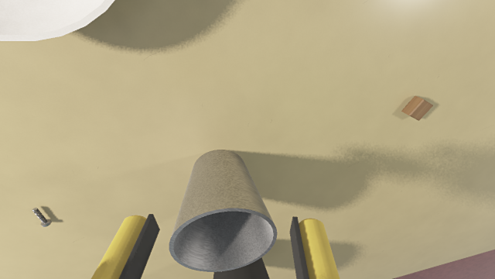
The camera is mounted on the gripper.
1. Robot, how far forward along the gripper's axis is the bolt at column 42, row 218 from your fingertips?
0.063 metres
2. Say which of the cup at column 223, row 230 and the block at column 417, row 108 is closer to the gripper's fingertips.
the cup
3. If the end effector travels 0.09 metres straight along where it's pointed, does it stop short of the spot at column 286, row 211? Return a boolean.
true
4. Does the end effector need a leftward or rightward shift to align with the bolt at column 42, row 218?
left
